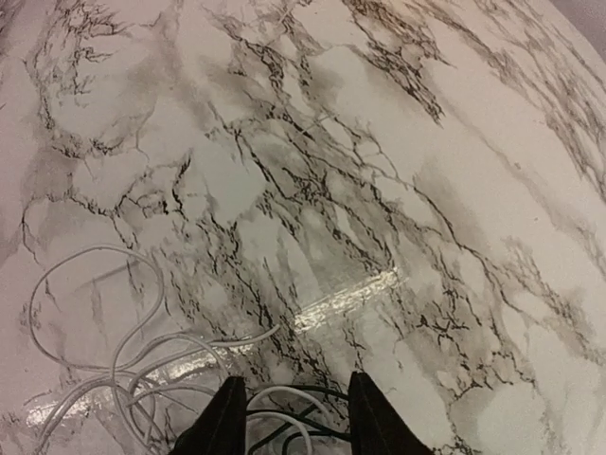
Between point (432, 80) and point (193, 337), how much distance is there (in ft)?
0.63

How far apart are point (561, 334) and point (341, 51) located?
0.682 ft

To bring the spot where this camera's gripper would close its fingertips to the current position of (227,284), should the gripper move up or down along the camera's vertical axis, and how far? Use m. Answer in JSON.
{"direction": "up", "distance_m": 0.027}

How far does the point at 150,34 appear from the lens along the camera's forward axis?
0.574 feet

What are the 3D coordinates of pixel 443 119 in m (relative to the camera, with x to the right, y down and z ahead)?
(0.084, -0.059, 0.166)

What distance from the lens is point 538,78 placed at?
0.19 meters

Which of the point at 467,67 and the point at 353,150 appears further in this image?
the point at 467,67

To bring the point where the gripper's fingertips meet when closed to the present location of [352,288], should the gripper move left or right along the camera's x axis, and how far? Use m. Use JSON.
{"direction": "right", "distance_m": 0.023}

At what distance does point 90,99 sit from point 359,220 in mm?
166

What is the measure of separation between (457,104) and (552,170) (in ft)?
0.26

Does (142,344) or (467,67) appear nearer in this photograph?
(142,344)

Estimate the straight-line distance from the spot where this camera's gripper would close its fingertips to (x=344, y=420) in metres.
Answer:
0.04

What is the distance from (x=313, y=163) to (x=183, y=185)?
61 mm

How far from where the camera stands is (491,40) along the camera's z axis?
0.655ft

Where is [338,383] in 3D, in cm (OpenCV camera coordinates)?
(1.7, 6.4, 12.1)

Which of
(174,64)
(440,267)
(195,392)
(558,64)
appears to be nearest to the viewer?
(195,392)

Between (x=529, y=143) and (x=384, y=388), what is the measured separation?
0.17 meters

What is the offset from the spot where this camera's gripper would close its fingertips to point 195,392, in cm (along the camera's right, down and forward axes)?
(-4.1, 1.6, 2.2)

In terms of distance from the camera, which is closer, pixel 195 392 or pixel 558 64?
pixel 195 392

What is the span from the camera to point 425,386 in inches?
4.78

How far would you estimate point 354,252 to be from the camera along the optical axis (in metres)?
0.14

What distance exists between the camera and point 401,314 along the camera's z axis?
131 mm

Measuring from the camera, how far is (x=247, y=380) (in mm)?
119

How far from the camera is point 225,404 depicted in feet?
0.24

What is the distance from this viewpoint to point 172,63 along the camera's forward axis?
0.547 feet

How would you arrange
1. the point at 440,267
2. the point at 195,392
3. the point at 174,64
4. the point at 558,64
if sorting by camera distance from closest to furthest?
the point at 195,392 < the point at 440,267 < the point at 174,64 < the point at 558,64

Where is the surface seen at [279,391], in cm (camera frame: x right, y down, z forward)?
(-0.6, 6.6, 11.8)
